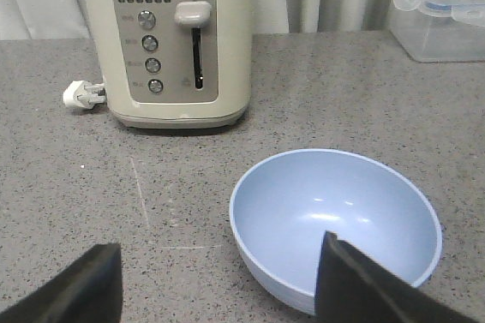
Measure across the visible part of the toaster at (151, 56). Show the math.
Real size ≈ 13.8 cm
Opposite edges: (98, 56), (250, 56)
Size in the image = 250 - 98 = 152 px
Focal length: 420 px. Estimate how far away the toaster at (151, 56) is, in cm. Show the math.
Distance = focal length · real size / size in the image = 420 · 13.8 / 152 = 38.1 cm
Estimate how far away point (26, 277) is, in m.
0.309
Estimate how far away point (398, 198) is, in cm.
30.1
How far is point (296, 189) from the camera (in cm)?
33.2
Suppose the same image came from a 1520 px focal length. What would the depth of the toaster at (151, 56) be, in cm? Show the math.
Distance = focal length · real size / size in the image = 1520 · 13.8 / 152 = 138.0 cm
